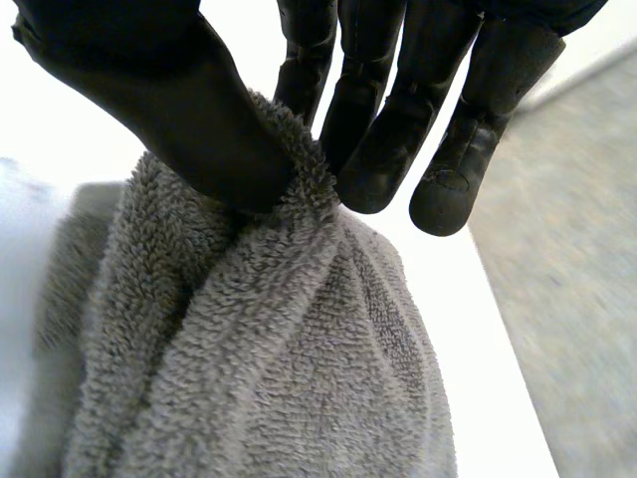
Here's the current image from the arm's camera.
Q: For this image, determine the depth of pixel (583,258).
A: The distance between the lens and pixel (583,258) is 62.1 cm.
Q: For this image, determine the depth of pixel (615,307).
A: The distance between the lens and pixel (615,307) is 56.6 cm.
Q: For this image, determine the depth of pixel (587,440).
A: The distance between the lens and pixel (587,440) is 52.7 cm.
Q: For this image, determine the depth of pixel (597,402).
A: The distance between the lens and pixel (597,402) is 53.6 cm.
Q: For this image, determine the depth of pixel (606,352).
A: The distance between the lens and pixel (606,352) is 55.1 cm.
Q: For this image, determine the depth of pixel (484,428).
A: The distance between the lens and pixel (484,428) is 41.1 cm.
